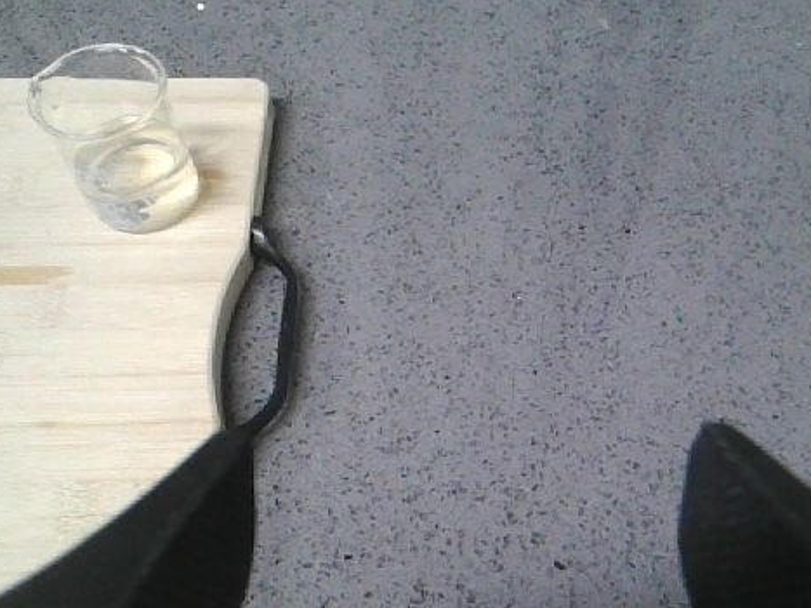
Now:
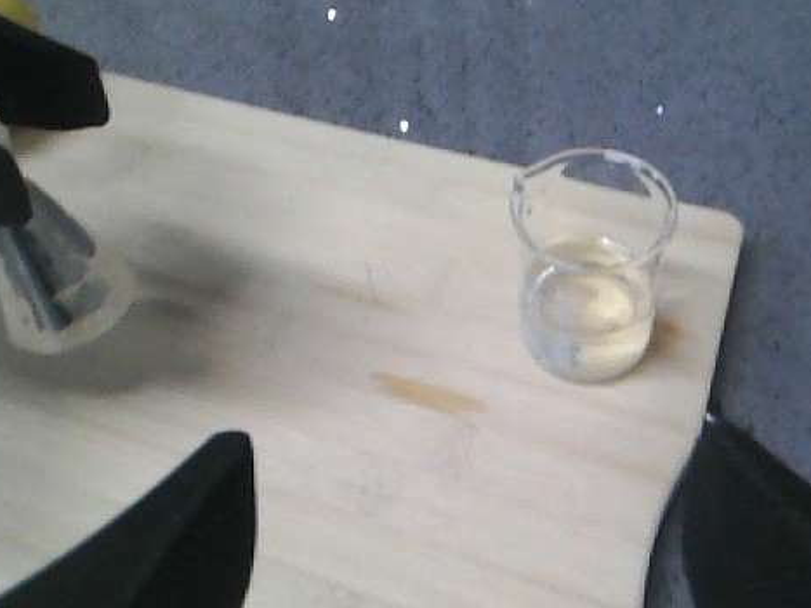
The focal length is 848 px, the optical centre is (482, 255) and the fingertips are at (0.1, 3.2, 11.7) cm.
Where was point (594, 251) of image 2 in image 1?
[127, 129]
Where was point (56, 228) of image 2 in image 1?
out of view
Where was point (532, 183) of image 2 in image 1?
[47, 86]
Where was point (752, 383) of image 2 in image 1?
[296, 200]
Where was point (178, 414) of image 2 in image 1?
out of view
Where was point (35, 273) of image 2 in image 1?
out of view
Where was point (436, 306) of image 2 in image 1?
[14, 206]
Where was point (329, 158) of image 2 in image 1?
out of view
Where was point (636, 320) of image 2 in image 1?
[176, 170]
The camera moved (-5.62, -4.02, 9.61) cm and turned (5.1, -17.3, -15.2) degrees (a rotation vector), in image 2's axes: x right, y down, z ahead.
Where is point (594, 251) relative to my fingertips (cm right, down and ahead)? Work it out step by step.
Same point in image 1: (127, 129)
Lens distortion: small
With the camera's turn undone = (127, 129) rotated by (-5.1, 17.3, 15.2) degrees = (433, 162)
Shift in x = 433 − 594 = -161 px
Pixels from centre = 433 − 482 = -49 px
Depth = (focal length × move right − pixels from centre × move ahead) ÷ shift = (848 × (-5.62) − (-49) × 9.61) ÷ (-161) = (-4765.76 − (-470.89)) ÷ (-161) = -4294.87 ÷ (-161) = 26.7 cm
Right of the camera = (x − centre x) × depth ÷ focal length = (594 − 482) × 26.7 ÷ 848 = 3.5 cm
Down from the camera = (y − centre y) × depth ÷ focal length = (251 − 255) × 26.7 ÷ 848 = -0.1 cm
From the fingertips = (right, down, depth) − fingertips = (3.5, -0.1, 26.7) − (0.1, 3.2, 11.7) = (3.4, -3.3, 15.0) cm
Between the fingers? no
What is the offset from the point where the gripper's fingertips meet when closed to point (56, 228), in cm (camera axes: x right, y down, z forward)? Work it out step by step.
Same point in image 1: out of view, so can't triangulate
Estimated depth ≈ 25.3 cm
Right of the camera = (x − centre x) × depth ÷ focal length = (56 − 482) × 25.3 ÷ 848 = -12.7 cm
Down from the camera = (y − centre y) × depth ÷ focal length = (228 − 255) × 25.3 ÷ 848 = -0.8 cm
From the fingertips = (right, down, depth) − fingertips = (-12.7, -0.8, 25.3) − (0.1, 3.2, 11.7) = (-12.8, -4.0, 13.6) cm
Between the fingers? no
